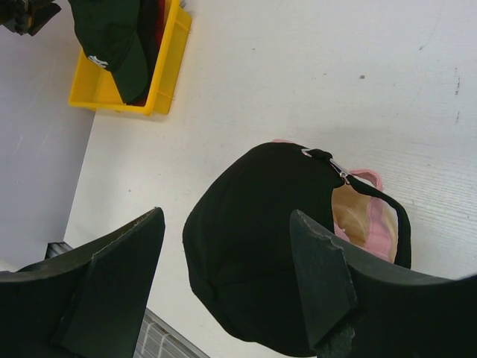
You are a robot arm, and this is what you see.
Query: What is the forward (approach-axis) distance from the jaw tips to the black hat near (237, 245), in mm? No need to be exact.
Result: 10 millimetres
